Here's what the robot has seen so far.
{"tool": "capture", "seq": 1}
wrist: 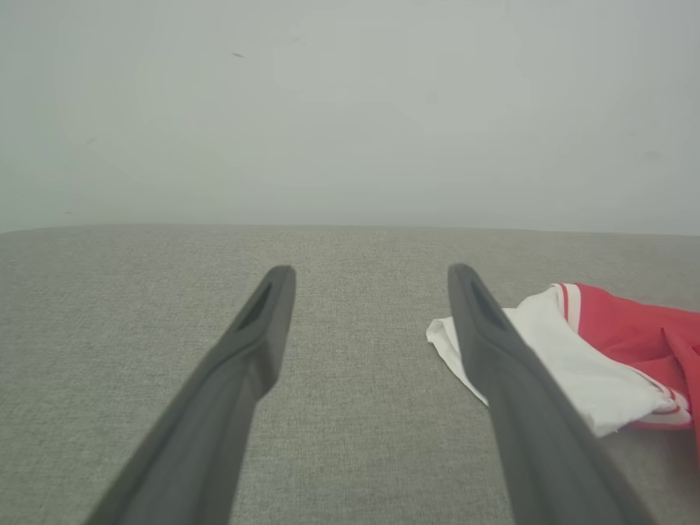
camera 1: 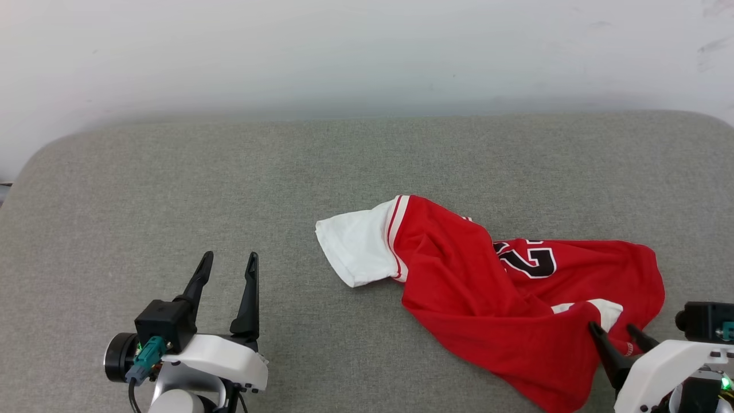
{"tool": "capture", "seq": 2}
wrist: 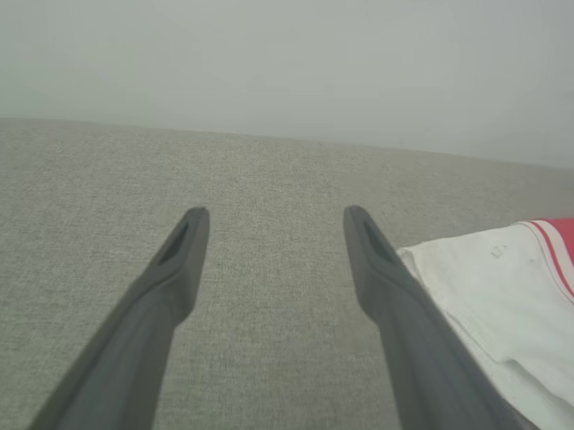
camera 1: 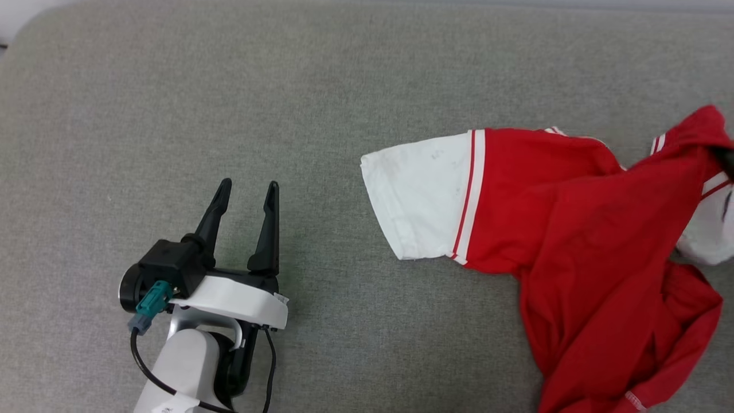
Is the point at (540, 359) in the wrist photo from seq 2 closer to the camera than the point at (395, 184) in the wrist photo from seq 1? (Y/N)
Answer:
Y
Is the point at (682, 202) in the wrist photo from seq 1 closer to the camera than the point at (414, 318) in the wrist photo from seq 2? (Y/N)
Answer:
N
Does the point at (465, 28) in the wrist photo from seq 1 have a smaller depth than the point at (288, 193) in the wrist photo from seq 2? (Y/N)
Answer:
N
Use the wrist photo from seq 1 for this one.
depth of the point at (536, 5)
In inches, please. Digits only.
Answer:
18.4
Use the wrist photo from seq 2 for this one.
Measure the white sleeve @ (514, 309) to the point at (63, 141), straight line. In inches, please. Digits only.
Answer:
15.1
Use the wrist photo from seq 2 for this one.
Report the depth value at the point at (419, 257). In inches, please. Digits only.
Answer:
9.1
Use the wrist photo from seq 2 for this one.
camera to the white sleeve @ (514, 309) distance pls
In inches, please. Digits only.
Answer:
8.2
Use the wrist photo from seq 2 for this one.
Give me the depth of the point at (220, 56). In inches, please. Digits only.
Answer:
18.2
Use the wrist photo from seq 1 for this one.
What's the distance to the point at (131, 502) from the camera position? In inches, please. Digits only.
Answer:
2.2
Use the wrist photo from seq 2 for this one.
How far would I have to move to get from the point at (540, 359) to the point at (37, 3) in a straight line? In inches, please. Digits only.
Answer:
24.3
